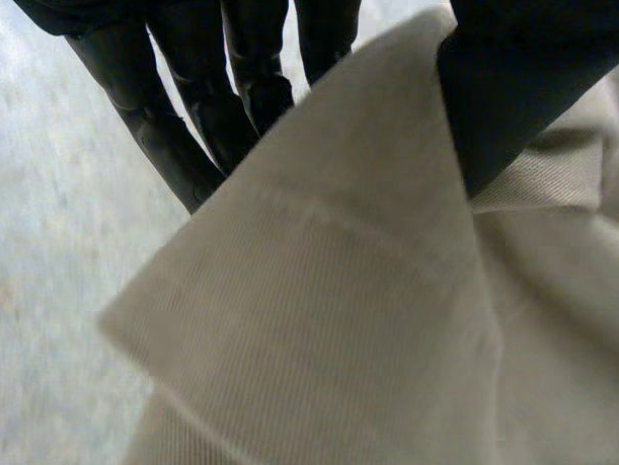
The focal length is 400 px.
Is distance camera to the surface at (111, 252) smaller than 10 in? No
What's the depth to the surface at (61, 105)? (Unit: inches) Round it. Estimated at 22 in.
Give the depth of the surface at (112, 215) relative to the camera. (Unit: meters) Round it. About 0.57 m.
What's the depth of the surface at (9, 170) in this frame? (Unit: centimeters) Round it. The depth is 51 cm.
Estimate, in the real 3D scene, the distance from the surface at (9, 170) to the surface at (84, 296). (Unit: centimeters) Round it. It's about 19 cm.
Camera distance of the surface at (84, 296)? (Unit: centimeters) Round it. Close to 54 cm.
